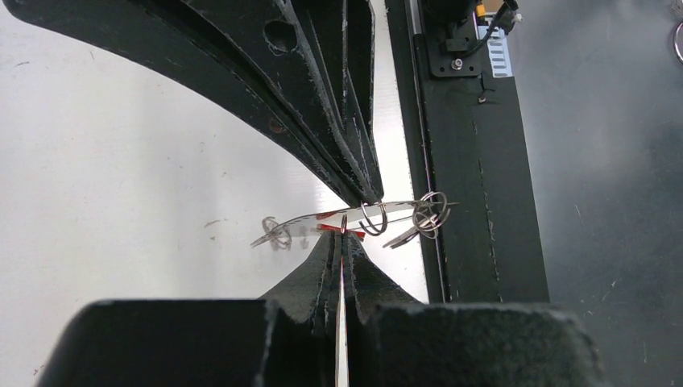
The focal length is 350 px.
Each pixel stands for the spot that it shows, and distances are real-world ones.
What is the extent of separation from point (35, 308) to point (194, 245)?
16.3 centimetres

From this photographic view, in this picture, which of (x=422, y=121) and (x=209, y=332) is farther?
(x=422, y=121)

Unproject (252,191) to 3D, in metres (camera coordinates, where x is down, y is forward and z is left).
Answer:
(-0.005, 0.391, 0.104)

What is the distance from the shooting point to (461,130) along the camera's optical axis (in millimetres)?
434

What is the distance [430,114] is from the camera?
0.432 metres

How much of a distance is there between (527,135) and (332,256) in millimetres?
426

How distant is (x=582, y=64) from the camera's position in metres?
0.475

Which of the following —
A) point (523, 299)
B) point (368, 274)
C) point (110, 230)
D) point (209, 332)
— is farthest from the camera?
point (523, 299)

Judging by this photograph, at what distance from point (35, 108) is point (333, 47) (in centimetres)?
41.5

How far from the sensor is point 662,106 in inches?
19.06

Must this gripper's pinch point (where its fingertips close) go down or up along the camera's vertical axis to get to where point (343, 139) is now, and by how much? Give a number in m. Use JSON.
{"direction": "up", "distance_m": 0.038}

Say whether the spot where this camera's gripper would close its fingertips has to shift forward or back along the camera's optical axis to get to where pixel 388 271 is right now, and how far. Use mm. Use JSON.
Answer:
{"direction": "forward", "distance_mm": 252}

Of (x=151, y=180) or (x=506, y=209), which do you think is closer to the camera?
(x=151, y=180)

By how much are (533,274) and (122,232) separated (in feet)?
1.552

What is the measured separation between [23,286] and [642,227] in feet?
2.386

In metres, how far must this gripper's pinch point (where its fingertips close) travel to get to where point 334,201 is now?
0.253

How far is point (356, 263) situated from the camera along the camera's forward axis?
0.342 ft

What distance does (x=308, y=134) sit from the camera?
0.387 ft

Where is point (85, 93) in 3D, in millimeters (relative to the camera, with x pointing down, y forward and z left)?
(-113, 379, 286)

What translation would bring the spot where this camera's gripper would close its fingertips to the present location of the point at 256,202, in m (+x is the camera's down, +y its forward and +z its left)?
(-0.011, 0.240, 0.098)

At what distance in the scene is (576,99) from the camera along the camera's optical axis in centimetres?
46.6

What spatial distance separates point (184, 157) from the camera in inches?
15.16

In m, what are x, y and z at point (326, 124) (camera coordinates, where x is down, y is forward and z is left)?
(-0.023, 0.113, 0.006)

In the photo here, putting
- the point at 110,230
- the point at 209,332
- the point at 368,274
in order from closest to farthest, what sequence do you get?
the point at 209,332
the point at 368,274
the point at 110,230

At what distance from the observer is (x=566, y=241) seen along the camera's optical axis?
438 millimetres
